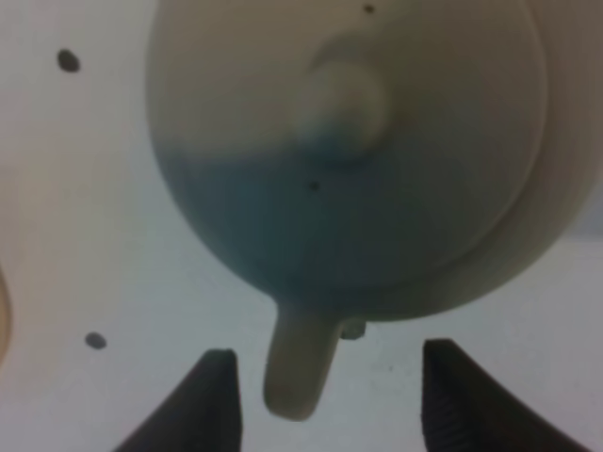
tcp to the handle along the approach axis, how far
Answer in centimeters. Return JSON.
Answer: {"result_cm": 5.2}
